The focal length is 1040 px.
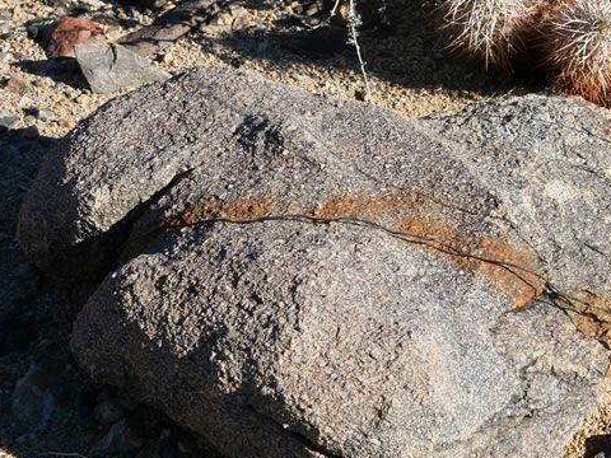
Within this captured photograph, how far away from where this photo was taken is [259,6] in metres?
5.39

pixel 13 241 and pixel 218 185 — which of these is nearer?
pixel 218 185

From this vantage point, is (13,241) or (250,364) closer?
(250,364)

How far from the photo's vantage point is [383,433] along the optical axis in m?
2.73

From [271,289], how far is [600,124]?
153cm

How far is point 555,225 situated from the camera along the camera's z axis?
10.9 feet

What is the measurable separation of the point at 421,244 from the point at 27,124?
7.54ft

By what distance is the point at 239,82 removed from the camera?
3.79m

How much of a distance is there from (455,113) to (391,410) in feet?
4.83

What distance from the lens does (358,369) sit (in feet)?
9.12

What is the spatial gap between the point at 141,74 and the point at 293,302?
2.29m

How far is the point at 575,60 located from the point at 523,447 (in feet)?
6.71

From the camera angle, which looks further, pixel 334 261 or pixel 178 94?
pixel 178 94

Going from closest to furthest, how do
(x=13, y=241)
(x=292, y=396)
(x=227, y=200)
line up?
(x=292, y=396) < (x=227, y=200) < (x=13, y=241)

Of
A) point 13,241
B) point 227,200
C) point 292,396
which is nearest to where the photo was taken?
point 292,396

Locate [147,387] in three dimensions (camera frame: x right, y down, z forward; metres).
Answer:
(-0.48, 0.48, 3.19)

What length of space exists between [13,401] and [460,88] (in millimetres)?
2493

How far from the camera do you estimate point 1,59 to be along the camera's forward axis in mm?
5065

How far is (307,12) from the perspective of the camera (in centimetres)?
537

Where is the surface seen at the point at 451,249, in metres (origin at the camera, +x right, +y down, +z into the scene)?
(0.44, 0.06, 3.12)

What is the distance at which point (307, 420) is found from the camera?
109 inches

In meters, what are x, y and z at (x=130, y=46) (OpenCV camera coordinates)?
(-0.85, -0.88, 5.12)

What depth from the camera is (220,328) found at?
9.59 feet
